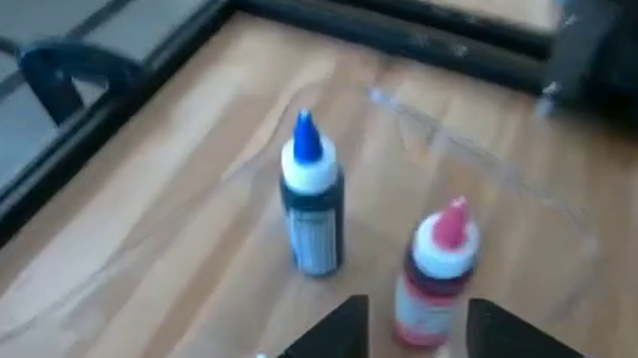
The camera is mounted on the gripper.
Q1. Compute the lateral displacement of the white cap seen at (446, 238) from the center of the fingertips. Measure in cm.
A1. Right by 1.6 cm

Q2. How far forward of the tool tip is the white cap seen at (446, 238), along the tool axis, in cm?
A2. Roughly 9.2 cm

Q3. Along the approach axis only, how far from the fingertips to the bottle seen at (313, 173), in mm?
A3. Roughly 129 mm

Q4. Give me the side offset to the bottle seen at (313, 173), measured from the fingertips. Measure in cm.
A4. Left by 4.6 cm

